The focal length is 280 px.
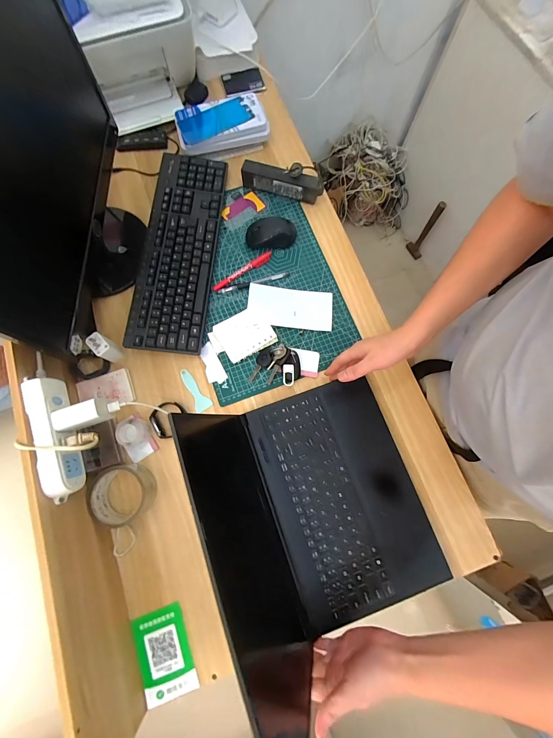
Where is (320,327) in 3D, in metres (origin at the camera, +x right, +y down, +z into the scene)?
(0.085, -0.081, 0.556)

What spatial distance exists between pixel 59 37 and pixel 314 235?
1.665 ft

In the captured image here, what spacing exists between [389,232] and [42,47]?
1.408m

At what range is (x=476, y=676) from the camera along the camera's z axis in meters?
0.298

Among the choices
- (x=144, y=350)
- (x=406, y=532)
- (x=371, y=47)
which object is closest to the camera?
(x=406, y=532)

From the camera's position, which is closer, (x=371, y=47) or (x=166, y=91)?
(x=166, y=91)

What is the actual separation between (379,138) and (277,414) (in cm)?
139.0

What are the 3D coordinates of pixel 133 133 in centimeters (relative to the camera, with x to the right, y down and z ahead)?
(-31.9, -52.3, 63.3)

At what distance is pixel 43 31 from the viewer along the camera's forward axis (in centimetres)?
43.2

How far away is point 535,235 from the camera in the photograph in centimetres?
33.7

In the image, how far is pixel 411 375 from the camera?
1.764ft

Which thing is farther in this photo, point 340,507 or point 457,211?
point 457,211

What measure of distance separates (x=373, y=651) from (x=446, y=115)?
5.594ft

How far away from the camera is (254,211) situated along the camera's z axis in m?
0.613

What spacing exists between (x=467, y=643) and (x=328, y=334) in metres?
0.459

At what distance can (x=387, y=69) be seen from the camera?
1040 millimetres

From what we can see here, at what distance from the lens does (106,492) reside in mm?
479

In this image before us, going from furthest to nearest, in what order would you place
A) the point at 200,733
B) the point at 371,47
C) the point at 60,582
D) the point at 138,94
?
the point at 200,733 > the point at 371,47 > the point at 138,94 > the point at 60,582

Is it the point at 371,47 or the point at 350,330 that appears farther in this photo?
the point at 371,47

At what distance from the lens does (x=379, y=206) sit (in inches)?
53.85

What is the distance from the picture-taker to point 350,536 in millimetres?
460

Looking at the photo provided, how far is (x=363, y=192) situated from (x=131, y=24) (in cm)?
102.9

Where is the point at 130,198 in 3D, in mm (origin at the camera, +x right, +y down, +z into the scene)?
(-318, -373, 622)
